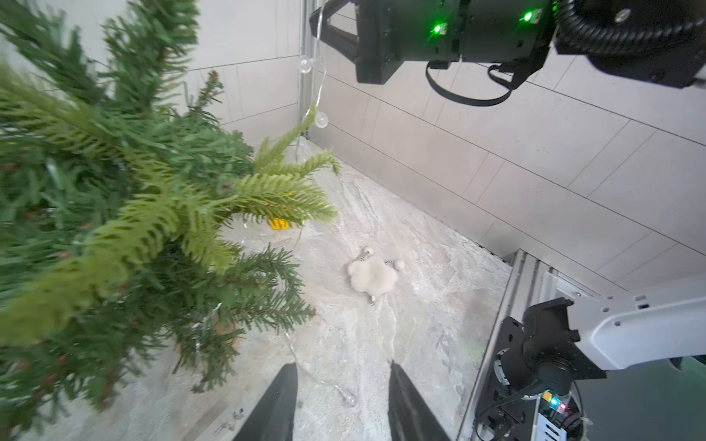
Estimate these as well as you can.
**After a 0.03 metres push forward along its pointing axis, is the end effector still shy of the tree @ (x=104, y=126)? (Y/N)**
Y

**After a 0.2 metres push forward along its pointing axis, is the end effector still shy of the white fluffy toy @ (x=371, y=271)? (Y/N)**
Y

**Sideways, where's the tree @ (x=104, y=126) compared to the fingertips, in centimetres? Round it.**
It comes to 12 centimetres left.

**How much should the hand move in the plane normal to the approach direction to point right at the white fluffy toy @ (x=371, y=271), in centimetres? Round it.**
Shift 5 centimetres right and 18 centimetres down.

